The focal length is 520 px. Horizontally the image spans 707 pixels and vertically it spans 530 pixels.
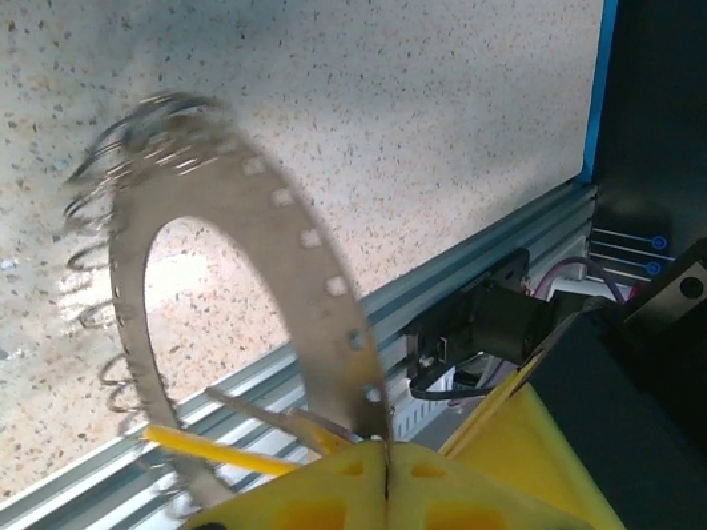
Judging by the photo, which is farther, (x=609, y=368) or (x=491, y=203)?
(x=491, y=203)

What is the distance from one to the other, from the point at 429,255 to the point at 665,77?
1.316 feet

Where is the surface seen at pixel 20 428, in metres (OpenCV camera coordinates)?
(-0.135, 0.066, 0.213)

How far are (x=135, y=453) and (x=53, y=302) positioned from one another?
92 mm

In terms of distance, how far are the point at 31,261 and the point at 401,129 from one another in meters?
0.229

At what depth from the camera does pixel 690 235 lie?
2.022ft

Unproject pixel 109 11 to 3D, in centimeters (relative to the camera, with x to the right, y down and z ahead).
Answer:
(-9.2, -9.5, 19.9)

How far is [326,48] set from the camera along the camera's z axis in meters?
0.281

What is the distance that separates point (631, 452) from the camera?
0.107m

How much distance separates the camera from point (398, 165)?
0.352 meters

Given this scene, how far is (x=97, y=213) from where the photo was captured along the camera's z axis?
0.706 ft

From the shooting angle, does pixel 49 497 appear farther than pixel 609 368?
Yes

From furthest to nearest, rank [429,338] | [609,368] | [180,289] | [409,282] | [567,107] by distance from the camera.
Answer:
1. [567,107]
2. [429,338]
3. [409,282]
4. [180,289]
5. [609,368]

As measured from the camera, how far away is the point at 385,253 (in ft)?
1.201

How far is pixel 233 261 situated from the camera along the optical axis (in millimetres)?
271

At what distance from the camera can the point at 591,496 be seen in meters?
0.096

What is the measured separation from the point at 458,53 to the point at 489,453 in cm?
32.9
